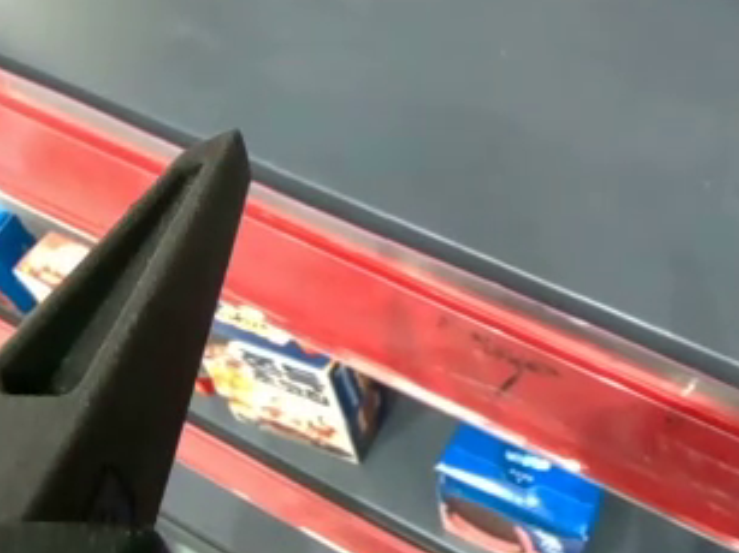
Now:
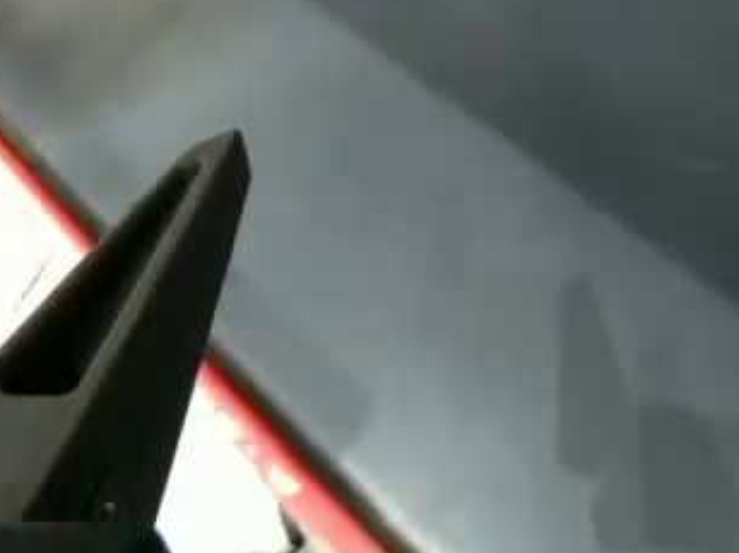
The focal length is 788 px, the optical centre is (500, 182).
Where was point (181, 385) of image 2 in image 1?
on the gripper
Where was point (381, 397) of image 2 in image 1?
out of view
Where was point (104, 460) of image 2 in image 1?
on the gripper
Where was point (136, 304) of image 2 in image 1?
on the gripper
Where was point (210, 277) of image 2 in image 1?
on the gripper
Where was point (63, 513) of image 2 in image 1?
on the gripper
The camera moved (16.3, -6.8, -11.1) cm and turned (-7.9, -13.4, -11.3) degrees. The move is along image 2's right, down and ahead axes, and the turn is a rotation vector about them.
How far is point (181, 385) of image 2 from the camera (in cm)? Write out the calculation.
Match in image 1: it moves with the camera, so can't triangulate
Estimated depth ≈ 9.5 cm
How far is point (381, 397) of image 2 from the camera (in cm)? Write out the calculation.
Match in image 1: out of view, so can't triangulate
Estimated depth ≈ 30.4 cm
